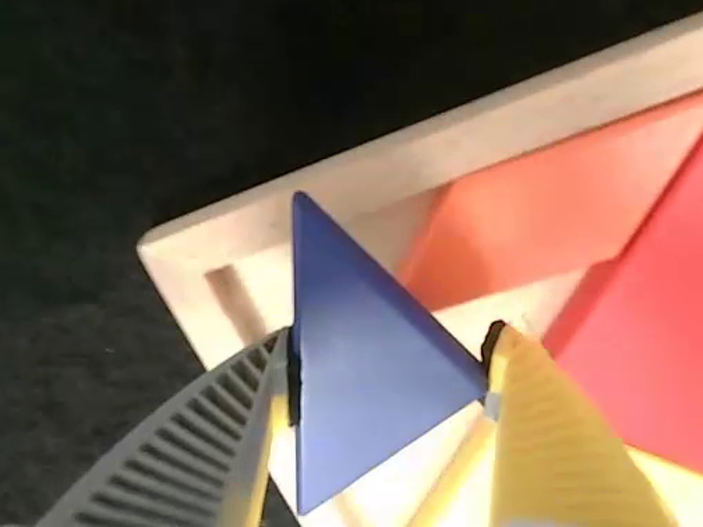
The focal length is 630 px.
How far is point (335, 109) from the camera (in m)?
0.117
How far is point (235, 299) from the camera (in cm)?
13.3
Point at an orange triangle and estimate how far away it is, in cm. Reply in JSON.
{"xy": [536, 218], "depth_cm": 12.0}
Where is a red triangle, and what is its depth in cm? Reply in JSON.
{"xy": [689, 329], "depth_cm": 12.9}
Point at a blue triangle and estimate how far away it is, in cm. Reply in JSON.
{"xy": [354, 371], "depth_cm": 10.9}
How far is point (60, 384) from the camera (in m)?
0.146
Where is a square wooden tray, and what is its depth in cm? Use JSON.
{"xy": [466, 134], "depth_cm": 11.2}
